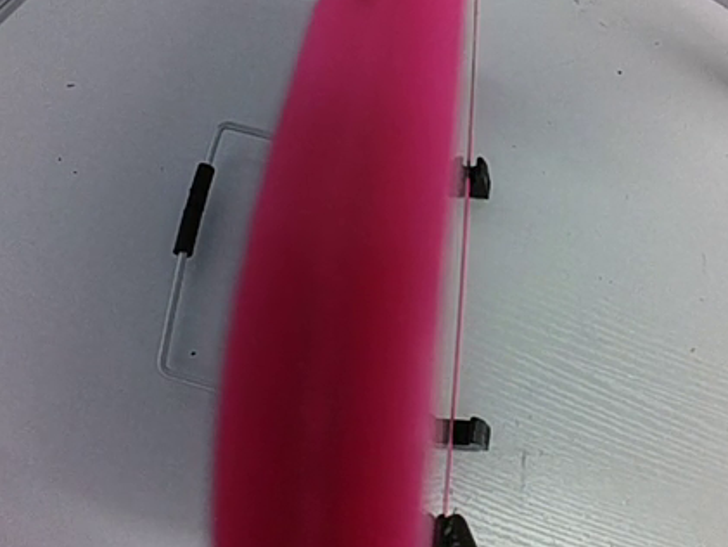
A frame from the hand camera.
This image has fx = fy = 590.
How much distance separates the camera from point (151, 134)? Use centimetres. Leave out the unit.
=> 34.9
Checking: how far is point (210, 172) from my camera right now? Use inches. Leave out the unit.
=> 13.1
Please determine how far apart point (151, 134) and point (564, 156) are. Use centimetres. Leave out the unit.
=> 27.9
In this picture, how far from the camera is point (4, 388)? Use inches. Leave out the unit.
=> 10.7
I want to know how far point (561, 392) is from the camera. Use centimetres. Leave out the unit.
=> 31.9
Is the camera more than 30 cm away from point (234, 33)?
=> Yes.
